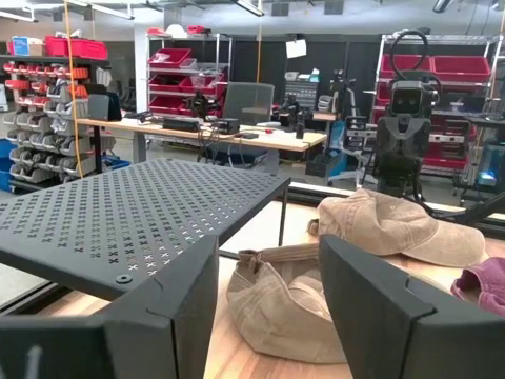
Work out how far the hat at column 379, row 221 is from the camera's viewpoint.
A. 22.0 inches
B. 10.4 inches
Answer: A
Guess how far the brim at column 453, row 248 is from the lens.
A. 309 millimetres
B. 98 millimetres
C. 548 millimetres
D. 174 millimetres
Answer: C
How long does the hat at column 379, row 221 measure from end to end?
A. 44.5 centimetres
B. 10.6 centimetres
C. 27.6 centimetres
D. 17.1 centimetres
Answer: C
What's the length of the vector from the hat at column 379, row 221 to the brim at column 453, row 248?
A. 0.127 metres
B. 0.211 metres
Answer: A
